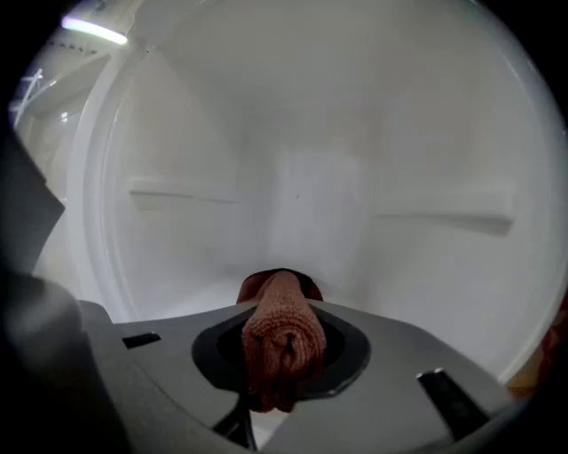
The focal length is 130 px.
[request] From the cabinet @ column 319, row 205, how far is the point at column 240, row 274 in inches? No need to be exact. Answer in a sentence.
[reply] A straight line from the cabinet @ column 319, row 205 to the point at column 240, row 274 would be 6 inches long.
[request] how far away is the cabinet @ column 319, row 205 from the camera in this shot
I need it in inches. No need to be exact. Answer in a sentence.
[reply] The depth at the cabinet @ column 319, row 205 is 7 inches.
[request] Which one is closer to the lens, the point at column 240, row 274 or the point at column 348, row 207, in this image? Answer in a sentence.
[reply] When the point at column 240, row 274 and the point at column 348, row 207 are compared by distance to the camera, the closer is the point at column 348, row 207.
